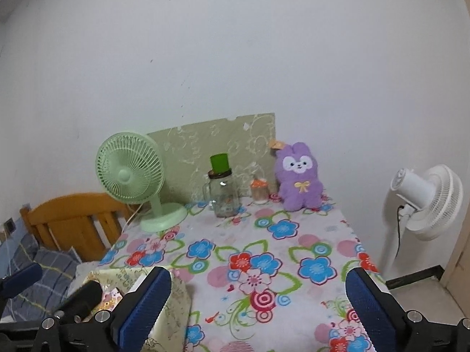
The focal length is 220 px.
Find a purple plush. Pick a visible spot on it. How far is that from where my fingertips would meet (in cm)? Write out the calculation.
Where the fingertips would meet: pixel (259, 268), depth ≈ 12.9 cm
Purple plush: pixel (296, 166), depth ≈ 65.0 cm
Forward = object depth − fingertip depth = 65.0 − 12.9 = 52.1 cm
Right of the fingertips ≈ 11.5 cm
Down from the fingertips ≈ -15.9 cm
Total distance = √(forward² + right² + down²) = √(52.1² + 11.5² + (-15.9)²) = 55.7 cm
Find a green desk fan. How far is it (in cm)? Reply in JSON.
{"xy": [129, 159], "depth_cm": 49.5}
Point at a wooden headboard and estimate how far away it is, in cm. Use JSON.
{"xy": [66, 210], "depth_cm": 75.9}
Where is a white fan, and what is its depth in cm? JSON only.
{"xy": [432, 195], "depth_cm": 58.1}
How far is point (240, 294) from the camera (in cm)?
39.7
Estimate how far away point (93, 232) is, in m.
0.826
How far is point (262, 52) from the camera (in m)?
0.572
